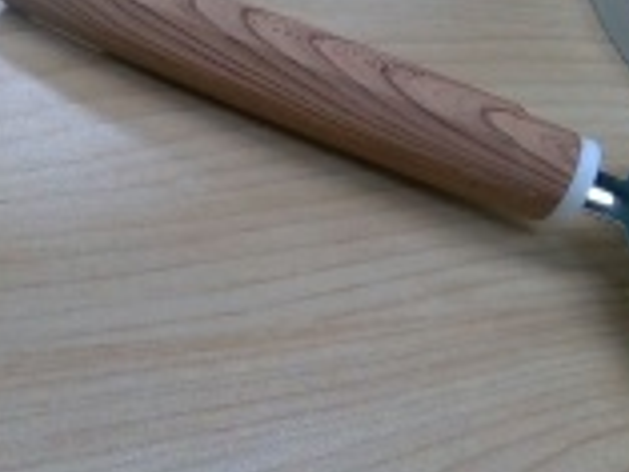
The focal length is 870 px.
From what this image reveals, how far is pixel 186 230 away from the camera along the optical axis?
0.153 m

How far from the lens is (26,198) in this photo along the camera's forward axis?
0.144 metres

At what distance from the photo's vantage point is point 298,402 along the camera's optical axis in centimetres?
13.7

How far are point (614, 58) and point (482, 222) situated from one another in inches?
3.65

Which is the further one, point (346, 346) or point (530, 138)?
point (530, 138)

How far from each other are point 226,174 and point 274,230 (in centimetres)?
1.5

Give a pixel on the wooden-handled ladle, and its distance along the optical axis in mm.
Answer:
[322,78], 170 mm

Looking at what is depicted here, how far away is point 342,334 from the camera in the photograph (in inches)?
5.94

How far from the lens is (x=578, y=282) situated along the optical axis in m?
0.184

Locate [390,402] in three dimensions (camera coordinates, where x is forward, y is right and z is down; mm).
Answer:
(145, 12, 27)

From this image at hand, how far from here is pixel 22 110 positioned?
0.519ft

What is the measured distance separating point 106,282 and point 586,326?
0.092 metres

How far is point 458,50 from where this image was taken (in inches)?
9.02

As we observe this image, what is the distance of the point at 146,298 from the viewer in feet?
0.458

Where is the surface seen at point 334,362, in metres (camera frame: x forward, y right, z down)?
(0.146, 0.003, 0.021)

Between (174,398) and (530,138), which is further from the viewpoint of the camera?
(530,138)

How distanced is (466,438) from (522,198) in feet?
0.166

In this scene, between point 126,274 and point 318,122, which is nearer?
point 126,274
